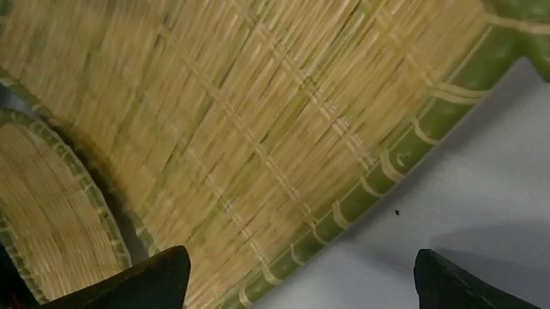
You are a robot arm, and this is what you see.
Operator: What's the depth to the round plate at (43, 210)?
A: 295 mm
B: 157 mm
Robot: A
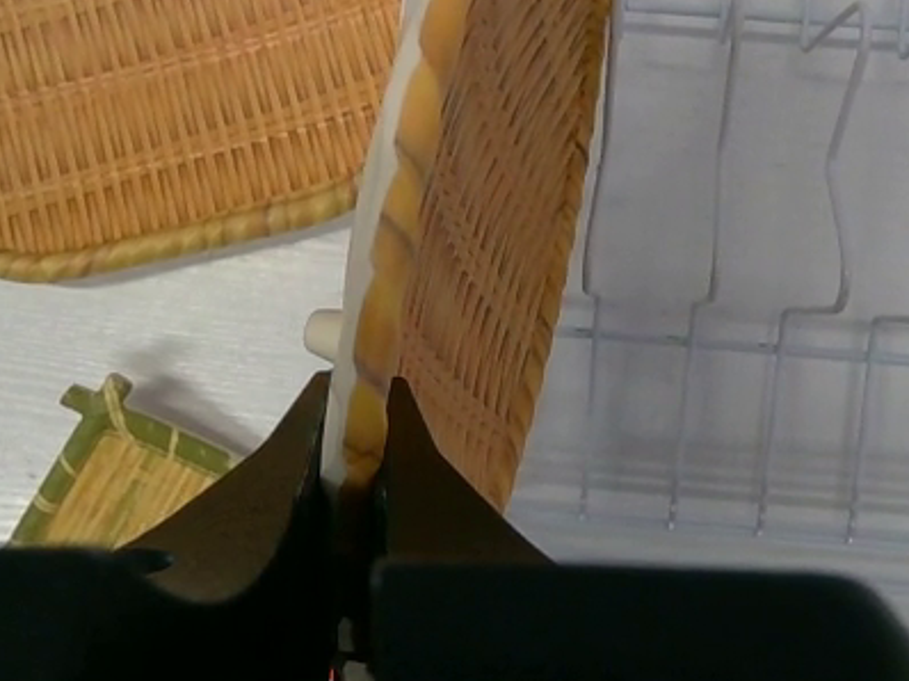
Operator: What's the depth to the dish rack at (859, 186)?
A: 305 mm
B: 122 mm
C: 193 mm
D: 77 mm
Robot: A
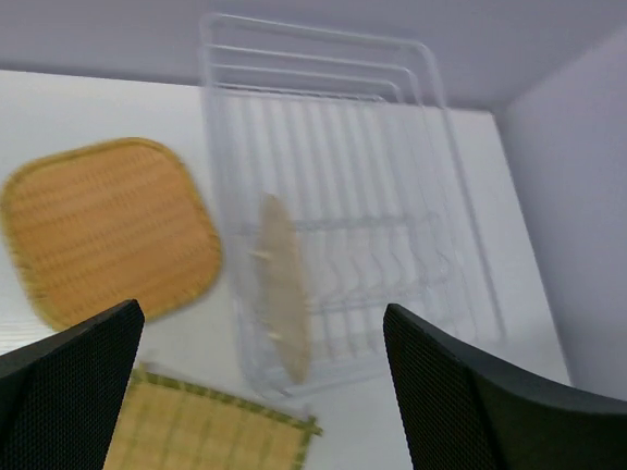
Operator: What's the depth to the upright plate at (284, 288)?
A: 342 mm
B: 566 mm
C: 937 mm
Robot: A
